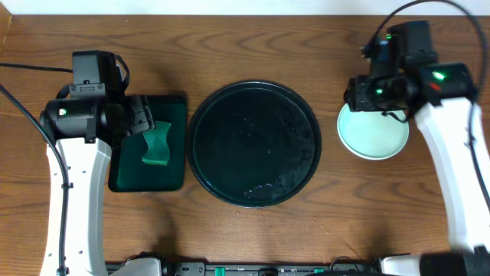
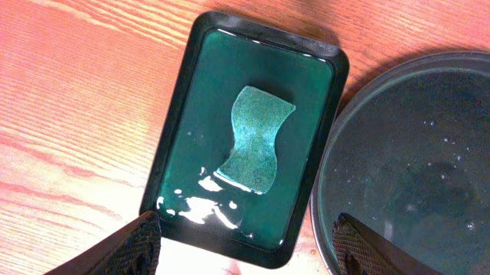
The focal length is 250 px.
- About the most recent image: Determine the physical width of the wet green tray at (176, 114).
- 7.5 in
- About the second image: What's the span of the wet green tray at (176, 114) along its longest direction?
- 10.9 in
